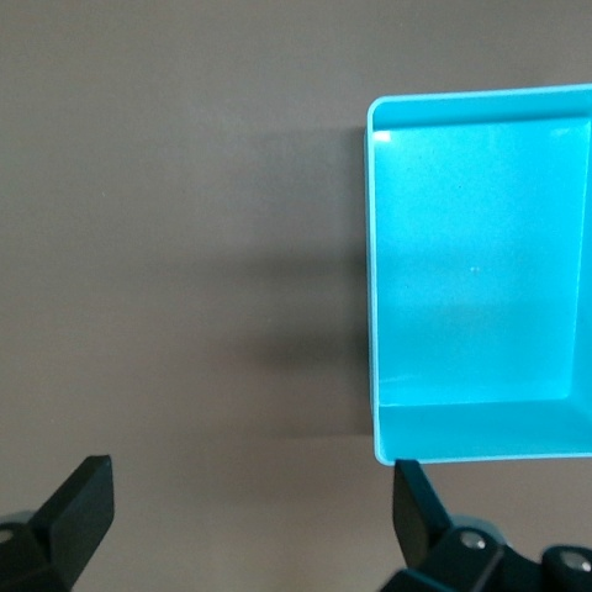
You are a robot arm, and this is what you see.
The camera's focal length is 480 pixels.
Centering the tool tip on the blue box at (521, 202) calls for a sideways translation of 25 cm right.
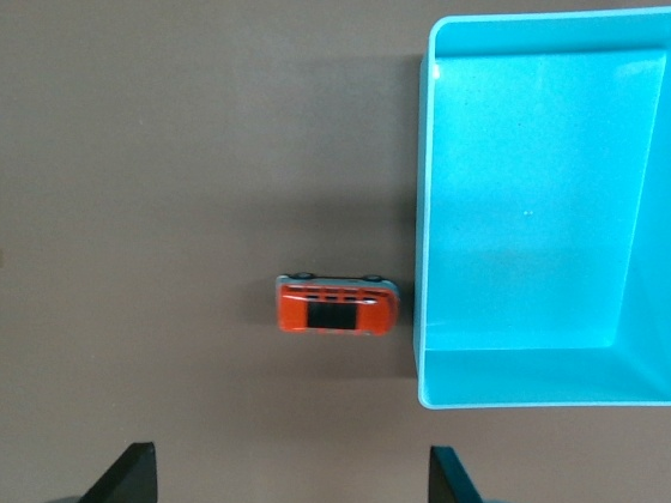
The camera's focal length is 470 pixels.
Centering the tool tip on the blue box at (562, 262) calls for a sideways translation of 26 cm right.
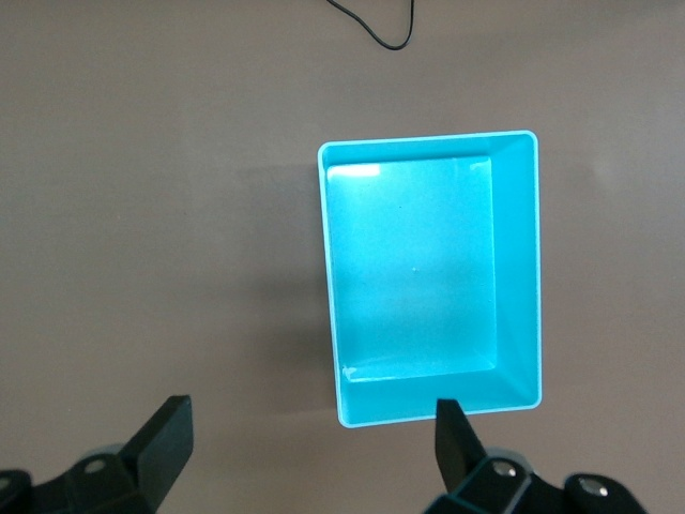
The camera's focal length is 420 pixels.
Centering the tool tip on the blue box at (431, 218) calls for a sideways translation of 13 cm right.
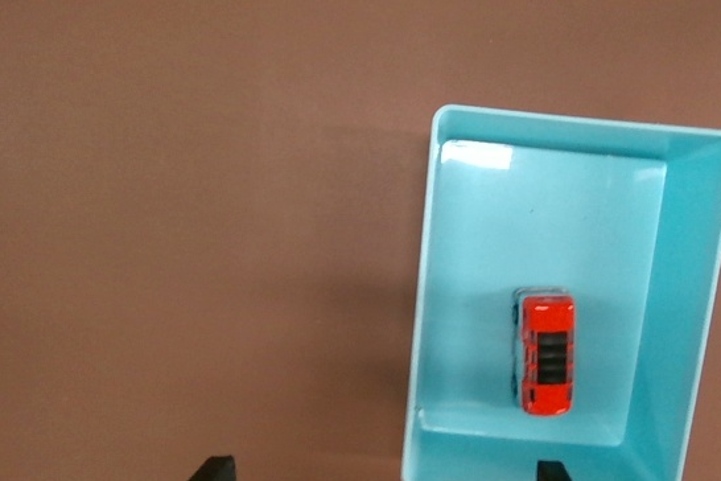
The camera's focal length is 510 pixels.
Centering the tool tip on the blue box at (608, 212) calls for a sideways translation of 19 cm right.
